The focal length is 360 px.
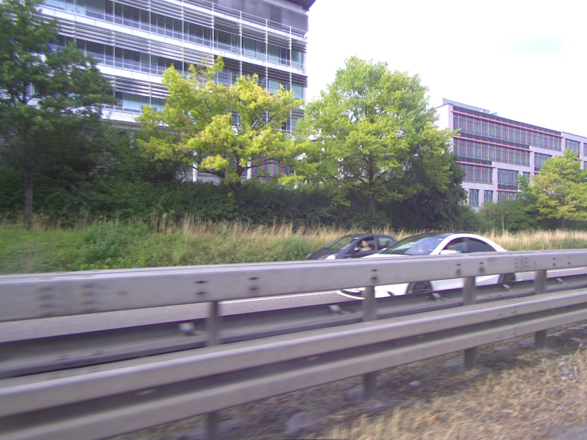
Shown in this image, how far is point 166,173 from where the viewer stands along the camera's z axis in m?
25.3

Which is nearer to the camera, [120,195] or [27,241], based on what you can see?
[27,241]

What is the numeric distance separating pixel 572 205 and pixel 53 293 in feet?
163

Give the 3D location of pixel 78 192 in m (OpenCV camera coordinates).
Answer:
(-11.21, -1.39, 19.65)

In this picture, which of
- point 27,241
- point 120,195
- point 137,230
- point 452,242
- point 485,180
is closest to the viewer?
point 452,242

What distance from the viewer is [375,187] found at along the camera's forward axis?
2785cm

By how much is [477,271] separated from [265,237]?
574 inches

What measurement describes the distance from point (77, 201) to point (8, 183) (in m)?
3.22

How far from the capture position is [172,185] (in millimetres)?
23957

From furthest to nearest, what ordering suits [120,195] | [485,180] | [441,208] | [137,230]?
[485,180]
[441,208]
[120,195]
[137,230]

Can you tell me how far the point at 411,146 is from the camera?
83.8 feet

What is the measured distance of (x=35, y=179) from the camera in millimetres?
20084

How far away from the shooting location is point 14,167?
20.0 meters

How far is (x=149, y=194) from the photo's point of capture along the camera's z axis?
67.4 feet

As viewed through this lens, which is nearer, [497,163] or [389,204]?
[389,204]

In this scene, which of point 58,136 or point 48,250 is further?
point 58,136

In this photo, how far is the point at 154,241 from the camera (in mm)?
14944

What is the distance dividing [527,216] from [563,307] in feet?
147

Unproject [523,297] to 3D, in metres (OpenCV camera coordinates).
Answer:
(2.52, 0.81, 3.80)

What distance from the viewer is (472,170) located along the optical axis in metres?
51.9

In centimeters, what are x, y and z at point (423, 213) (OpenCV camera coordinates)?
(1179, -60, 3198)

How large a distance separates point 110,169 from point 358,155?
16.6m

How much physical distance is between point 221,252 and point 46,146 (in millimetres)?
9247
